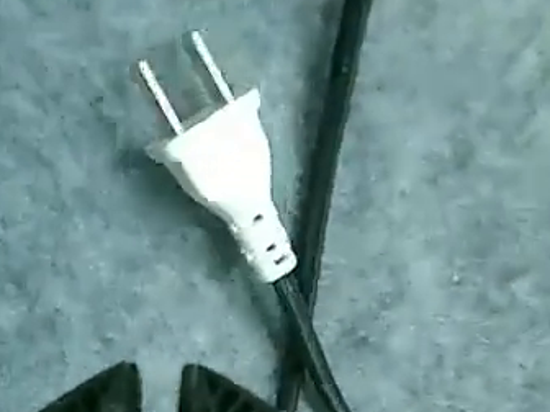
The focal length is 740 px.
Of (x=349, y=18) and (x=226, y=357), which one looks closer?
(x=349, y=18)

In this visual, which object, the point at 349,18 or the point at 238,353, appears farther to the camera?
the point at 238,353

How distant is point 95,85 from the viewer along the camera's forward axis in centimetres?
15.0

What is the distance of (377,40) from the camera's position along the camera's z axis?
0.508 ft

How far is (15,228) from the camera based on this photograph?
0.512ft

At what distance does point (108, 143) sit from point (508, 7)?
0.278ft

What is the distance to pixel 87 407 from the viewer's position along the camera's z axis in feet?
0.359

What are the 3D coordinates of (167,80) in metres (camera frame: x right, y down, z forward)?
(-0.022, -0.026, 0.151)

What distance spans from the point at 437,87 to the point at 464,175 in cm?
2.0

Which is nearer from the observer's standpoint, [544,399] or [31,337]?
[31,337]

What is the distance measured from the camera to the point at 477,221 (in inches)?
6.62

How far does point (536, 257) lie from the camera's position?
172 mm

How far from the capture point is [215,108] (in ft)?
0.476

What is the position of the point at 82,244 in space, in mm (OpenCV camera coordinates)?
(-42, 8, 159)

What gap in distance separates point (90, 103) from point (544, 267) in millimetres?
106

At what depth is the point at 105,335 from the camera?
0.166m

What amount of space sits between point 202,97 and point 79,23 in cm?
2.8

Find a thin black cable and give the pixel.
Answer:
[329, 174]

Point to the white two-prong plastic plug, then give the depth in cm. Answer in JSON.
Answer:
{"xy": [215, 156], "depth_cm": 14.1}
